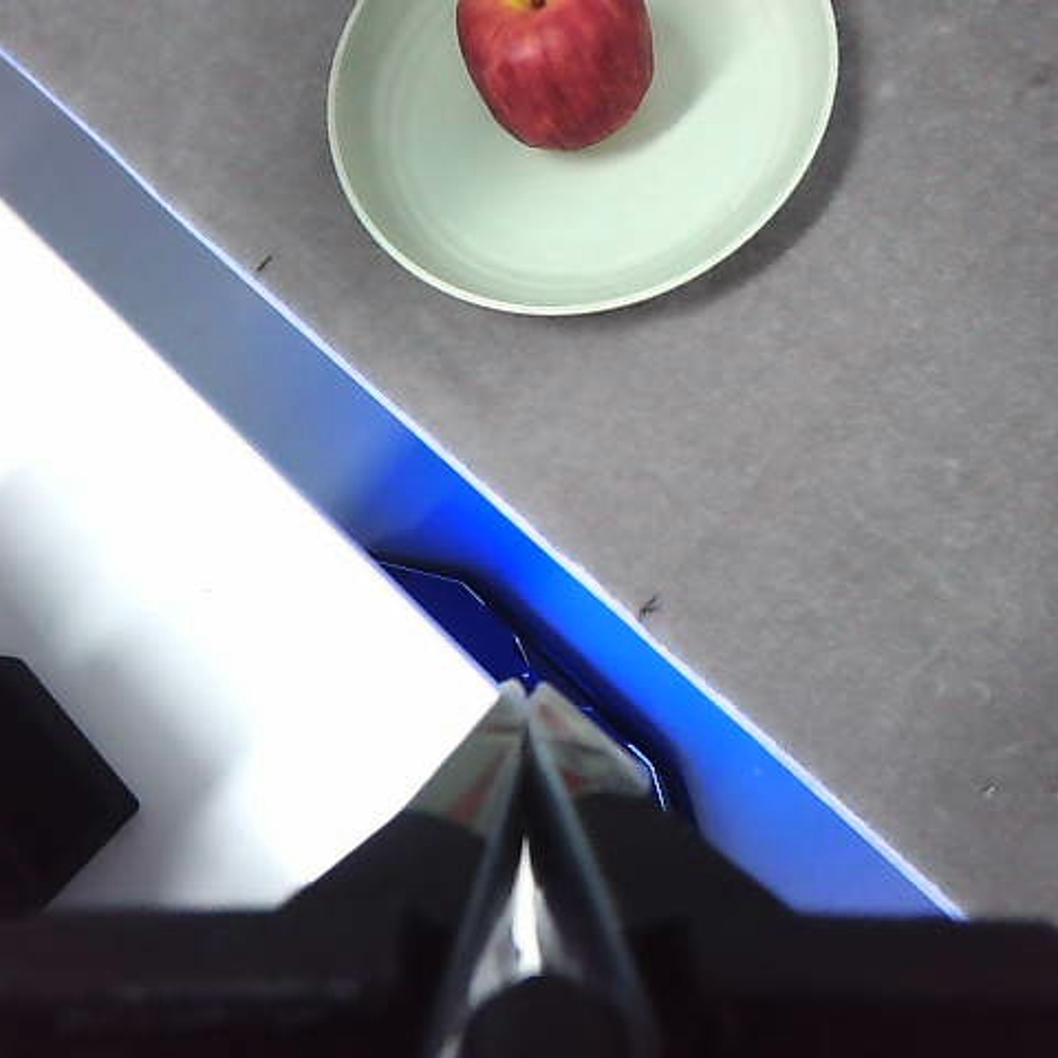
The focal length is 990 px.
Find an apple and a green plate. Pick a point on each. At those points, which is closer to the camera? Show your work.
Apple: pixel (563, 67), depth ≈ 35.2 cm
Green plate: pixel (519, 230), depth ≈ 40.4 cm
Depths: 35.2 < 40.4
Closer: apple
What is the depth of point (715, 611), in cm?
36.2
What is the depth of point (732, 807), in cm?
100.7
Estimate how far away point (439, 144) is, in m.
0.424
